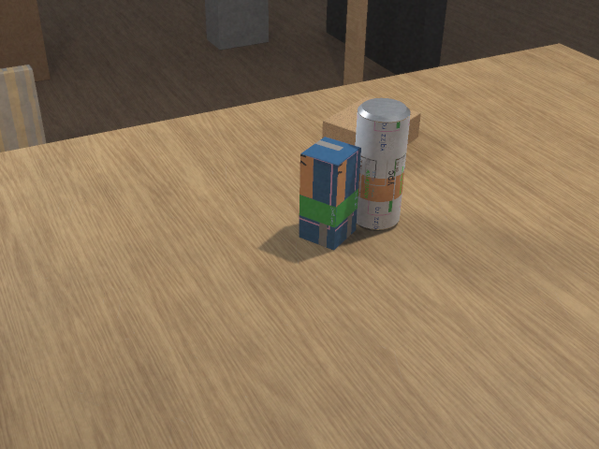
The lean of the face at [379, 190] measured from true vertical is 0 degrees.
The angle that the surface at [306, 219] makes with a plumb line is 0 degrees.
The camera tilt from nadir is 57 degrees.
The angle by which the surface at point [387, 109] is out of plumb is 90 degrees.
